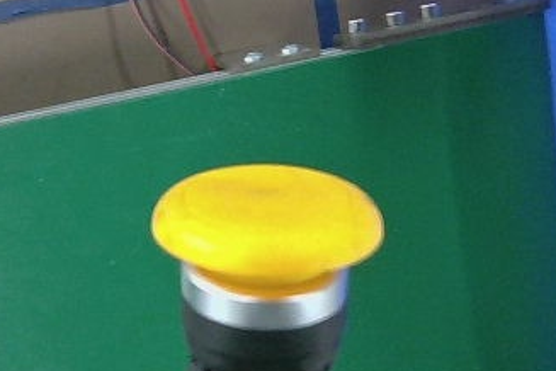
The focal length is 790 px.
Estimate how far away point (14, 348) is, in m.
0.299
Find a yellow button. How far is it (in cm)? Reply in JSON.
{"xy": [267, 227], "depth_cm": 13.8}
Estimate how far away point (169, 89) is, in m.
0.288
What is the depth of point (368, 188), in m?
0.302
